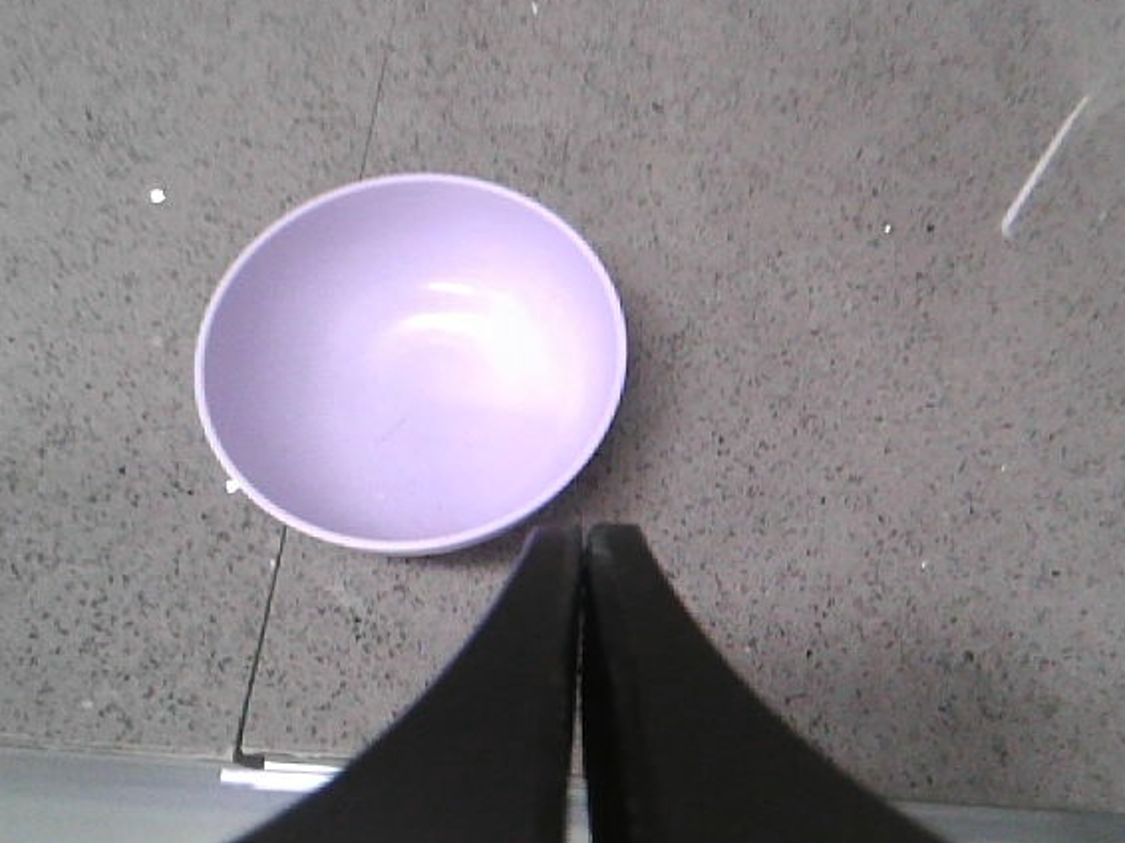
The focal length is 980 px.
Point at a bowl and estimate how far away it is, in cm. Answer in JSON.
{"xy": [414, 348], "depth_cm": 35.9}
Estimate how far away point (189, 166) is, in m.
0.42
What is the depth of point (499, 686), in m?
0.08
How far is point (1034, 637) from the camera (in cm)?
33.1
